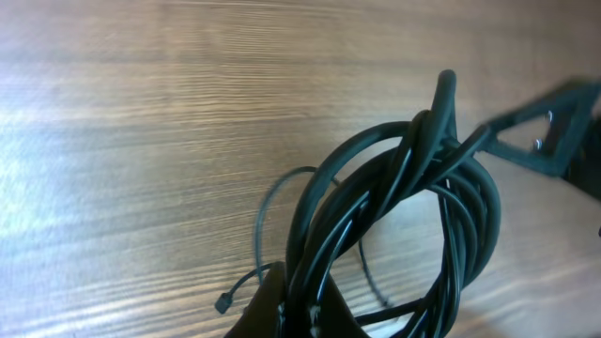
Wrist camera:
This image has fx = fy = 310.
pixel column 118, row 27 vs pixel column 533, row 284 closest ... pixel column 118, row 27
farther item, pixel column 527, row 63 vs pixel column 382, row 312 ... pixel column 527, row 63
camera-to-pixel column 501, row 253 distance (centimeters) ... 38
pixel column 385, row 225 depth value (centimeters) ... 32
lens-to-pixel column 269, row 59 distance (centimeters) ... 28
Euclidean distance pixel column 385, row 225 to pixel column 501, row 253 (centimeters) ... 18
